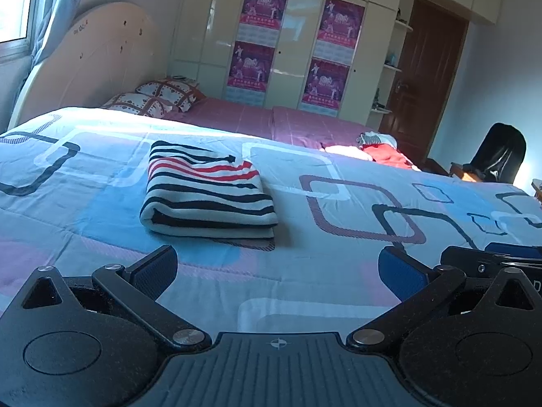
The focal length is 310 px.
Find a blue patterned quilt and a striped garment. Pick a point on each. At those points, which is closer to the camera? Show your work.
Blue patterned quilt: pixel (74, 211), depth ≈ 42.3 cm
Striped garment: pixel (207, 197), depth ≈ 48.4 cm
Comparison: 42.3 < 48.4
Closer to the camera: blue patterned quilt
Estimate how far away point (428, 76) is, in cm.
353.6
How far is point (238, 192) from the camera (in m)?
0.538
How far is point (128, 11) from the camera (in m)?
1.523
